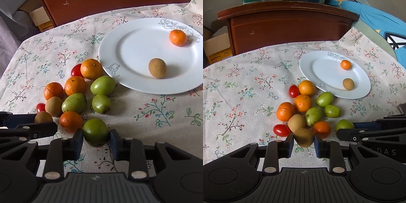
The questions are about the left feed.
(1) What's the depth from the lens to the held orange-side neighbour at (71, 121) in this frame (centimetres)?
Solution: 17.5 centimetres.
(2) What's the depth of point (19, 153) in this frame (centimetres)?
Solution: 7.5 centimetres.
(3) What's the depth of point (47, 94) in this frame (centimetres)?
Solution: 21.3 centimetres.
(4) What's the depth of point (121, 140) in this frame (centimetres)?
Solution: 10.6 centimetres.
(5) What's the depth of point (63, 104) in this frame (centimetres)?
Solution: 19.4 centimetres.
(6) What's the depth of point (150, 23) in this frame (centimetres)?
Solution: 26.4 centimetres.
